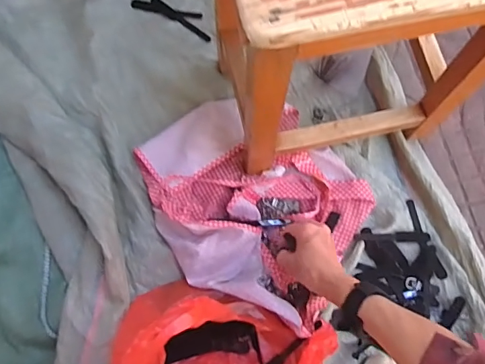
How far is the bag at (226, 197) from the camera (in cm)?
67.4
